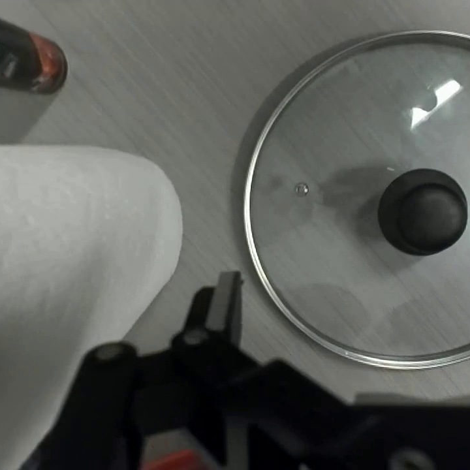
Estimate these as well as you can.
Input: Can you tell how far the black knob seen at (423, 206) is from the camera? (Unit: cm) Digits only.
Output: 30.0
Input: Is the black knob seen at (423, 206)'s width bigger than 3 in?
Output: no
